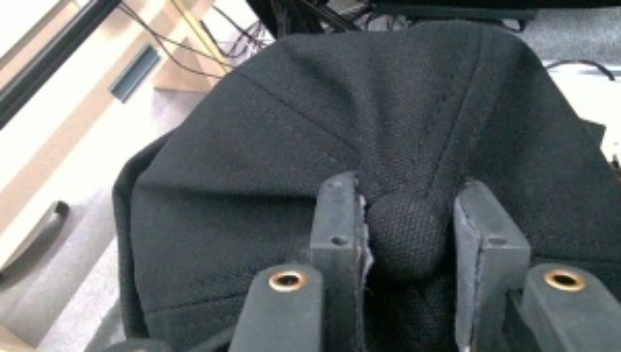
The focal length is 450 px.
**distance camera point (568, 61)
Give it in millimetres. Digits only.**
1263

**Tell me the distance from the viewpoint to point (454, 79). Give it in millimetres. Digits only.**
139

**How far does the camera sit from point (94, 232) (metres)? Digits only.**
1.747

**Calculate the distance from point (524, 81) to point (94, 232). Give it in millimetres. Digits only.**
1836

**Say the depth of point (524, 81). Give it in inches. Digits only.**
5.9

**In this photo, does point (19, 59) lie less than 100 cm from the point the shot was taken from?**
No

